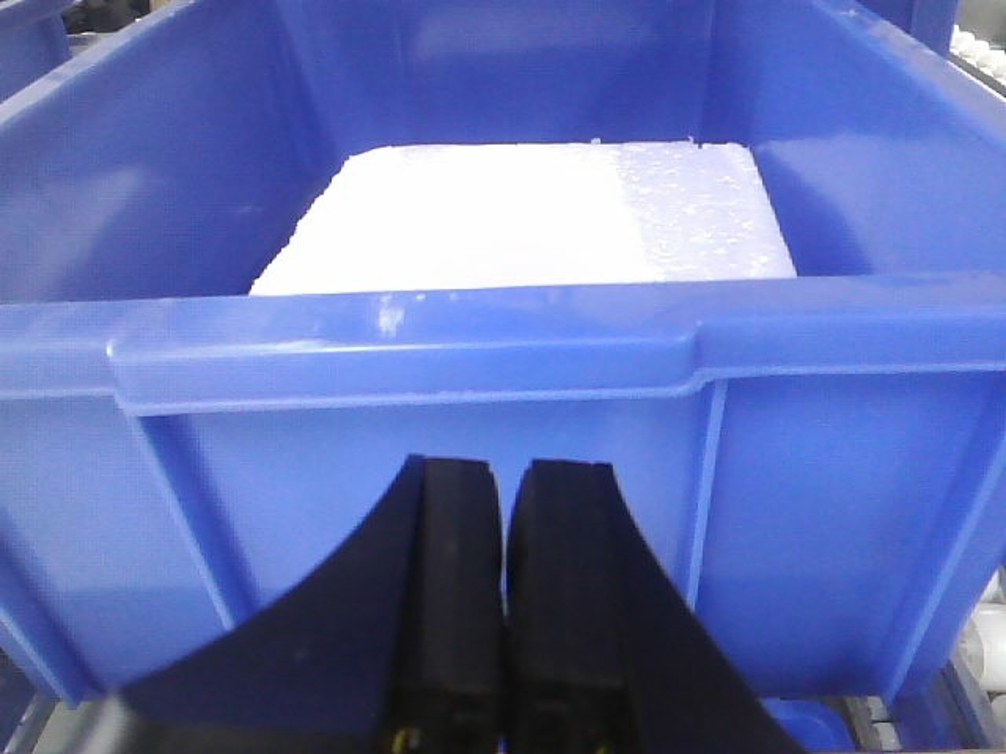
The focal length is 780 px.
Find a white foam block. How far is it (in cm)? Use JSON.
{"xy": [521, 211], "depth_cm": 41.2}
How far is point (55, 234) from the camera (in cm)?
28.7
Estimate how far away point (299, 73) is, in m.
0.592
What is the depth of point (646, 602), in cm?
8.9
